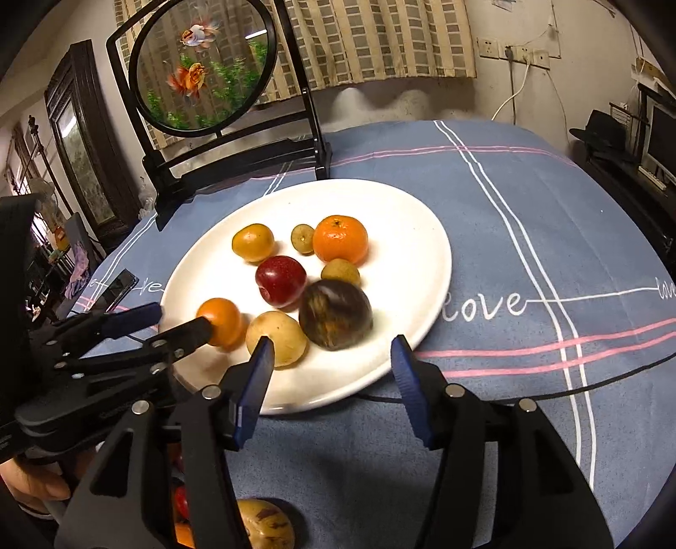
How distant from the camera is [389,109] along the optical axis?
844 mm

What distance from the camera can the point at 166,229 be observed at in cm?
40.0

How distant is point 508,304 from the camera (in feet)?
0.508

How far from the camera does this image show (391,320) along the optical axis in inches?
6.72

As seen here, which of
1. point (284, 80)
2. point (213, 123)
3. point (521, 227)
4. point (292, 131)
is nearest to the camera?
point (521, 227)

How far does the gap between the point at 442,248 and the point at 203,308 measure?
17.8 centimetres

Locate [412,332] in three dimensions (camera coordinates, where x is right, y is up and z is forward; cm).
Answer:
(4.3, -3.1, 13.6)

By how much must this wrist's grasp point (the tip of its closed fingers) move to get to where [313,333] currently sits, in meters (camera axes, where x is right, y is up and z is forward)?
(-0.014, 0.000, 0.032)

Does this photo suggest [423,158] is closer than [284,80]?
Yes

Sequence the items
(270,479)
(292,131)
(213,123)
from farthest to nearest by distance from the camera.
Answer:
(292,131), (213,123), (270,479)

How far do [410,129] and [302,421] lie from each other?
1.642 feet

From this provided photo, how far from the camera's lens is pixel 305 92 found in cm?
31.6

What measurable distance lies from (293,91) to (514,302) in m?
0.910

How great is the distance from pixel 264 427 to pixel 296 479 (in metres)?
0.041

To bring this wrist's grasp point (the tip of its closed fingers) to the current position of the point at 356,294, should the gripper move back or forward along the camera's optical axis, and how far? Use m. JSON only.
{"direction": "forward", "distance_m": 0.034}

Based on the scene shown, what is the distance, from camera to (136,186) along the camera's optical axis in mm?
1196

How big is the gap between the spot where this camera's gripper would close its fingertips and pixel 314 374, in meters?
0.040

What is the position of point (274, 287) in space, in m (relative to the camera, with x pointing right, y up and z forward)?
(-0.043, -0.008, 0.183)

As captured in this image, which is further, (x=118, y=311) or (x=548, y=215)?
(x=118, y=311)

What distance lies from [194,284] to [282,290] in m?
0.121

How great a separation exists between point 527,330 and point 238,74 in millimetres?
487

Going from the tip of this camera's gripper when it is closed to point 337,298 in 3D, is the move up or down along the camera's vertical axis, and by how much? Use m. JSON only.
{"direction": "up", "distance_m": 0.022}

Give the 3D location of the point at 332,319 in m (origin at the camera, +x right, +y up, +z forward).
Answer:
(-0.001, -0.027, 0.156)

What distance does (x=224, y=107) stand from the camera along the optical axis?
344mm

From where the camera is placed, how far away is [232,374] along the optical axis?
0.087 meters

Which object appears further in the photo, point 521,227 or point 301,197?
point 301,197

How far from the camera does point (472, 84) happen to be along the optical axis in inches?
26.82
